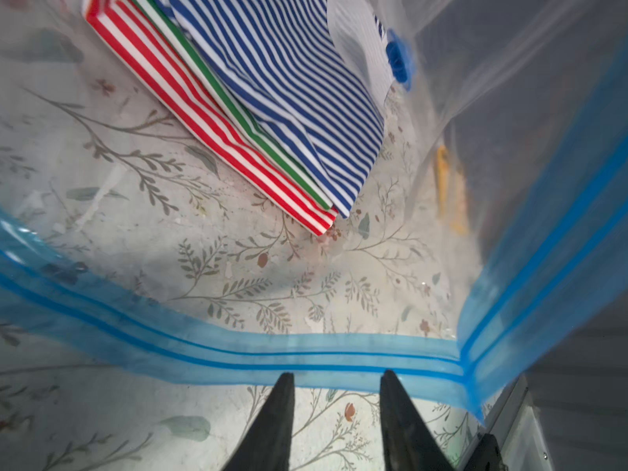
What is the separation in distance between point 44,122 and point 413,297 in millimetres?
326

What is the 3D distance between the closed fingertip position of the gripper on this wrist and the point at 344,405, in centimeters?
13.7

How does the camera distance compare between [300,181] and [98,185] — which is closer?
[98,185]

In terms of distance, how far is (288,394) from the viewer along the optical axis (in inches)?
3.29

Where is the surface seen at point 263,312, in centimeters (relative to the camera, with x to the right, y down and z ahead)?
(-3.4, 5.0, 18.8)

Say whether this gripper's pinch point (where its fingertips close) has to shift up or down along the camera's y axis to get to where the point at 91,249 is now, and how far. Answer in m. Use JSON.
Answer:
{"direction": "up", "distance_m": 0.044}

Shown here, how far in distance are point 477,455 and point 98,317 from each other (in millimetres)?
394

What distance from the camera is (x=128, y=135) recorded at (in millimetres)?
166

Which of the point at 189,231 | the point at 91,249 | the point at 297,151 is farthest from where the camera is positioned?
the point at 297,151

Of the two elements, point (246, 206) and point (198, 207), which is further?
point (246, 206)

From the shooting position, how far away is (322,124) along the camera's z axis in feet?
0.699

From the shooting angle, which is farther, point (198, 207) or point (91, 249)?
point (198, 207)

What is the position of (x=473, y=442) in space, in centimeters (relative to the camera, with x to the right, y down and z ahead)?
(19.5, 23.5, 30.4)

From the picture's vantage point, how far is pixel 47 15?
6.25 inches

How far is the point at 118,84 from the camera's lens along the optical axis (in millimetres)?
171

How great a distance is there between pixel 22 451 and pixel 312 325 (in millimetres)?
149

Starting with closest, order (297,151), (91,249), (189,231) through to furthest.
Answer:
(91,249)
(189,231)
(297,151)

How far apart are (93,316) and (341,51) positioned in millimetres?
268

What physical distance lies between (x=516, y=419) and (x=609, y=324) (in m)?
0.200

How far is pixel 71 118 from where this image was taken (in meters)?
0.152

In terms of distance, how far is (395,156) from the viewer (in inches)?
14.50

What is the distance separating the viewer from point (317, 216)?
221 mm

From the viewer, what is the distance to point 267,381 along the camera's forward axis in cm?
17.7

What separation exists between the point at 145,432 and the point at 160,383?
20 millimetres

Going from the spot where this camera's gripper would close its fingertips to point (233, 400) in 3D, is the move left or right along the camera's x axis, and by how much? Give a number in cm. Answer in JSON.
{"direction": "left", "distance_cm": 5.6}

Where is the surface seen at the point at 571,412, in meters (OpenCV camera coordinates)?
(0.437, 0.281, 0.410)

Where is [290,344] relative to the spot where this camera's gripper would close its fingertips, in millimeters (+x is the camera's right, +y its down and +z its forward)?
(-25, 24, 100)
